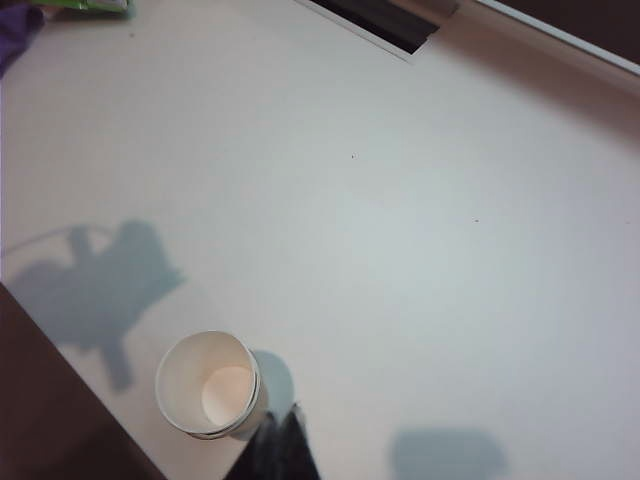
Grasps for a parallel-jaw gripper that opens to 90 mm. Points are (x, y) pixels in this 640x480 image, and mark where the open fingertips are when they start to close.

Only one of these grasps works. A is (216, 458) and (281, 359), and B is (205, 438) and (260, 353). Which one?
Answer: B

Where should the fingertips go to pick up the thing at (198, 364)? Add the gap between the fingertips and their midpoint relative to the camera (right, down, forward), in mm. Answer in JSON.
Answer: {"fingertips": [[207, 440], [258, 352]], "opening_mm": 90, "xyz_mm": [-88, 150, 439]}

